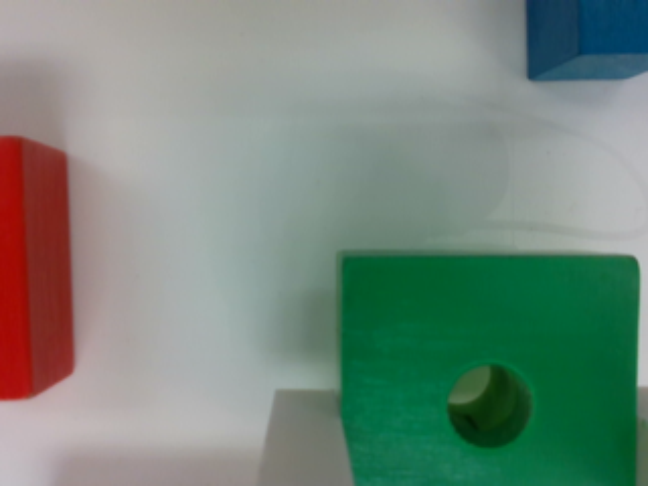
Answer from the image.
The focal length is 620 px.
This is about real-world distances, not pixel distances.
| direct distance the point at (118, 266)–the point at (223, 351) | 1.4 inches |
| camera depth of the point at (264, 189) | 6.7 inches |
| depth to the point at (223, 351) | 6.7 inches |
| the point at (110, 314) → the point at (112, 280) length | 0.4 inches |
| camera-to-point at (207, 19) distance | 6.6 inches |
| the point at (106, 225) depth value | 6.6 inches |
